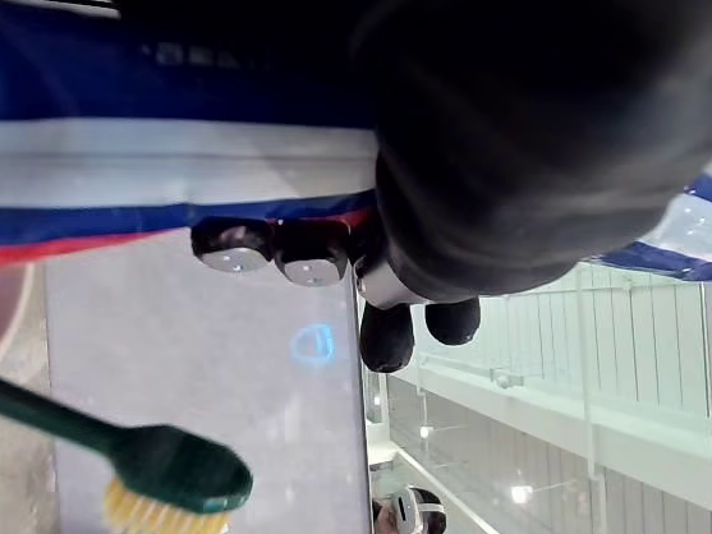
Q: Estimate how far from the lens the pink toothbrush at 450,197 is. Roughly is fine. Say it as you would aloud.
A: Not in view
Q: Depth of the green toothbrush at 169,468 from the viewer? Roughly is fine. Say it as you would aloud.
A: Six centimetres
